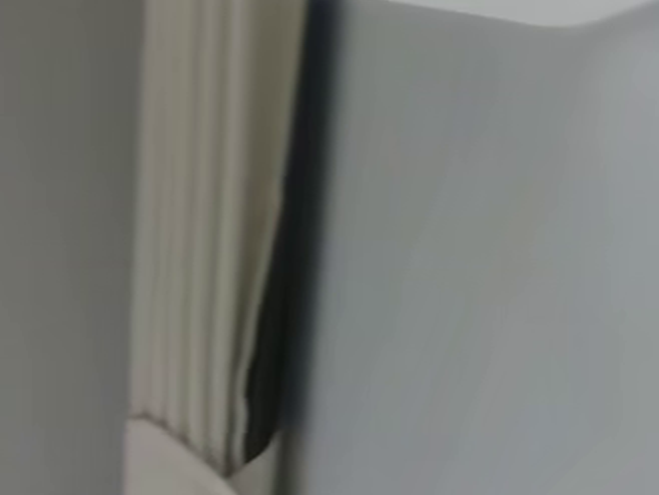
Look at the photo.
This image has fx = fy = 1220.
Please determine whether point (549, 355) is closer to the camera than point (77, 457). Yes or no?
yes
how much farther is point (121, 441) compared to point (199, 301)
approximately 11.7 inches
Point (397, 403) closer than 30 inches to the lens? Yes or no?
no
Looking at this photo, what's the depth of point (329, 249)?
approximately 47.1 inches
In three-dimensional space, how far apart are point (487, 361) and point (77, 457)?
approximately 35.5 inches
